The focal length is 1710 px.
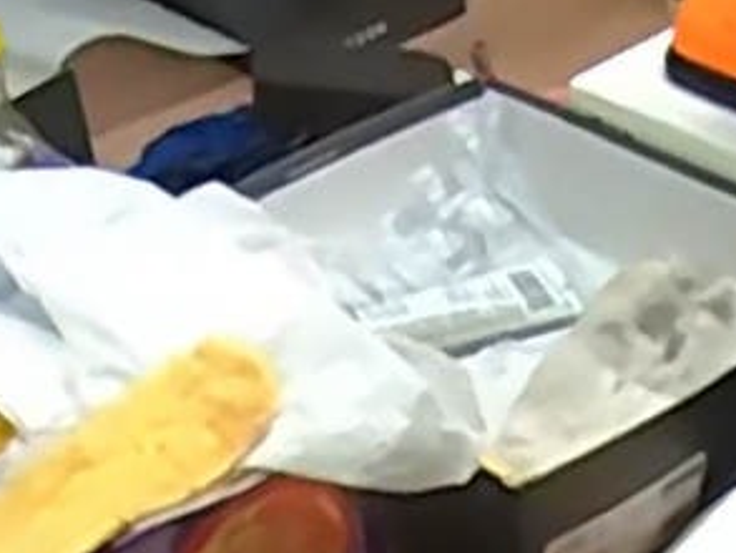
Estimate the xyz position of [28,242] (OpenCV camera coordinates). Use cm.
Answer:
(-14.7, -1.5, 75.0)

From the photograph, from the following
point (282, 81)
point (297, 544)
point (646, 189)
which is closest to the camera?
point (297, 544)

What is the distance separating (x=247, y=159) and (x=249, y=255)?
330 mm

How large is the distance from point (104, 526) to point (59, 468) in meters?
0.05

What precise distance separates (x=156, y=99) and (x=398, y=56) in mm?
222

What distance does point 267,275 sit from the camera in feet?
2.42

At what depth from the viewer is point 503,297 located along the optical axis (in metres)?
0.95

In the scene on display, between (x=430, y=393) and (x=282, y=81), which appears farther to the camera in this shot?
(x=282, y=81)

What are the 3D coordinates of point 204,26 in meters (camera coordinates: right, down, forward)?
(-0.122, -0.187, 1.291)

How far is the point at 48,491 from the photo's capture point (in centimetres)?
67.3

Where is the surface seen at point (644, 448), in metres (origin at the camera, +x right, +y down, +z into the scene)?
(0.125, 0.078, 0.768)

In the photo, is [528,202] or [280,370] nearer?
[280,370]

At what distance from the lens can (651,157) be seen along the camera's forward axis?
94.1 cm

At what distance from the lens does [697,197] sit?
0.92 meters

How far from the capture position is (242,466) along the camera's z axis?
2.238 feet

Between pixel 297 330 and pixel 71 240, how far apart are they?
0.11 meters

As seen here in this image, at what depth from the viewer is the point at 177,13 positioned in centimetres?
129.6

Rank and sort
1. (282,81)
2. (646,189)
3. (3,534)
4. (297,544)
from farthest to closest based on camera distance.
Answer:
(282,81) > (646,189) > (297,544) > (3,534)

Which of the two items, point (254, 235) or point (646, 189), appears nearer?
point (254, 235)

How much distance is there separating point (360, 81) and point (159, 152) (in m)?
0.14

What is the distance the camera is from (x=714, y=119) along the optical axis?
3.016ft

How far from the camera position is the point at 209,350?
71.6 centimetres

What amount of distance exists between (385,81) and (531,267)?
157mm
